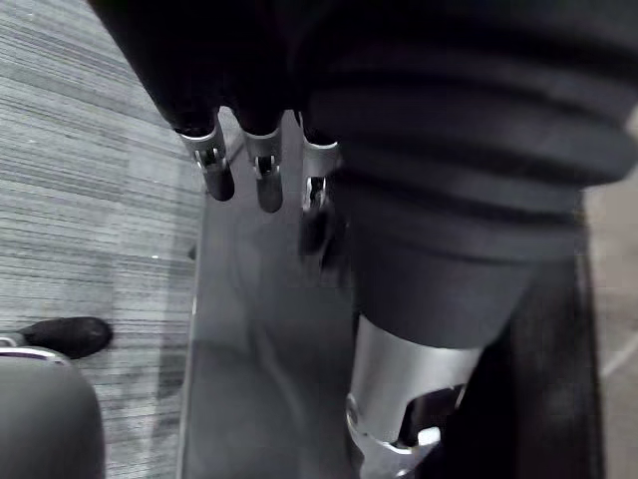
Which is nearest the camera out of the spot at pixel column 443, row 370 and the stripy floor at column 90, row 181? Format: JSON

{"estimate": "spot at pixel column 443, row 370"}

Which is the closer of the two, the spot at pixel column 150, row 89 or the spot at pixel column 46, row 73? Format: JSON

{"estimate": "spot at pixel column 150, row 89"}

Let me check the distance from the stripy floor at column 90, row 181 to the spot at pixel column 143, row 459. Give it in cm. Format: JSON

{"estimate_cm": 51.5}

